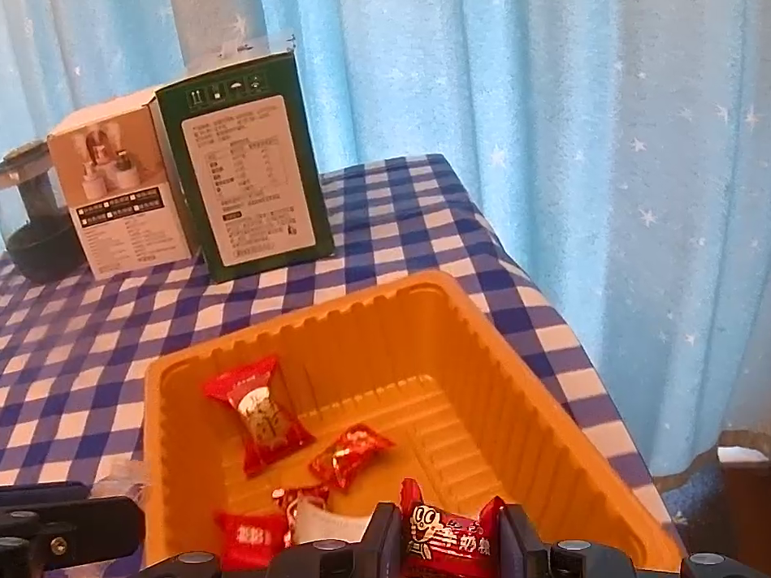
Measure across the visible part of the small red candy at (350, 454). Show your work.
Real size: about 4.5 cm
Endpoints: (322, 482), (375, 431)
Size in the image = sqrt((375 - 322)^2 + (482 - 431)^2) = 74 px
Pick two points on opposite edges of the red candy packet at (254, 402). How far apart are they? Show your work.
Real size: about 6.4 cm
Endpoints: (236, 367), (282, 457)
Size in the image = sqrt((282 - 236)^2 + (457 - 367)^2) = 101 px
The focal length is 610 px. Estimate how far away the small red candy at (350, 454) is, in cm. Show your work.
Distance = focal length * real size / size in the image = 610 * 4.5 / 74 = 37.1 cm
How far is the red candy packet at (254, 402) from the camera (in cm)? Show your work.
Distance = focal length * real size / size in the image = 610 * 6.4 / 101 = 38.7 cm
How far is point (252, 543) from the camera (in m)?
0.296
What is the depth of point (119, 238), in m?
0.598
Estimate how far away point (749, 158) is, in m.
0.763
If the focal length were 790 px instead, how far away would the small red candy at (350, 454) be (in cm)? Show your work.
Distance = focal length * real size / size in the image = 790 * 4.5 / 74 = 48.0 cm
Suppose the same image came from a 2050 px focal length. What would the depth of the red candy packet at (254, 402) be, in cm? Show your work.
Distance = focal length * real size / size in the image = 2050 * 6.4 / 101 = 129.9 cm
